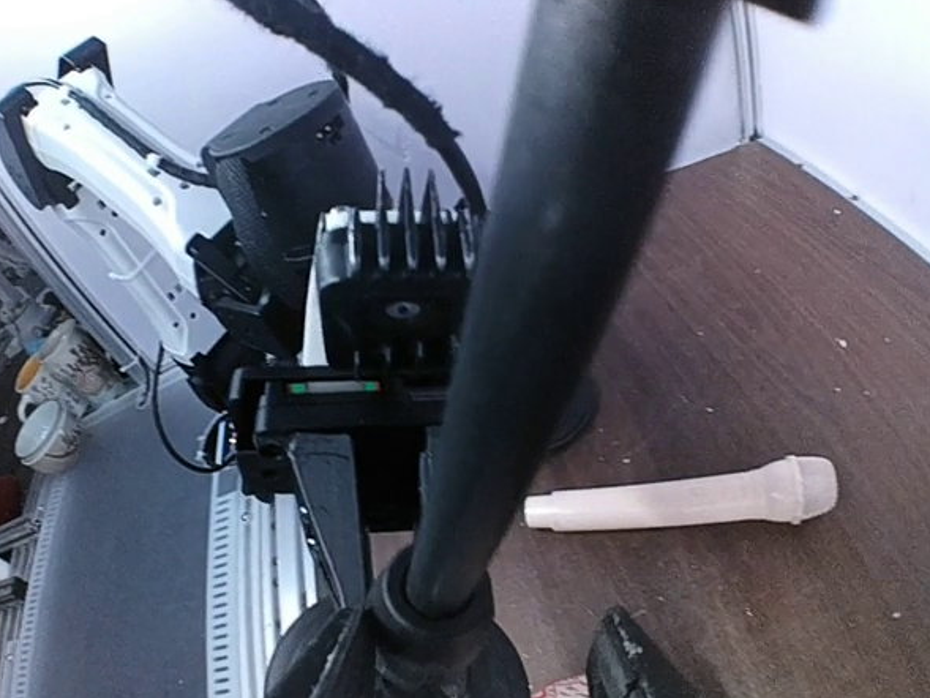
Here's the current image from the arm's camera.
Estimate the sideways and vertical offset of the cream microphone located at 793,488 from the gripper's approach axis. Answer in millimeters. 215 mm right and 126 mm down.
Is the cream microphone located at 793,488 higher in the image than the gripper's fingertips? Yes.
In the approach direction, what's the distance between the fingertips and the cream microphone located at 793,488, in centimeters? Roughly 18.5 cm.
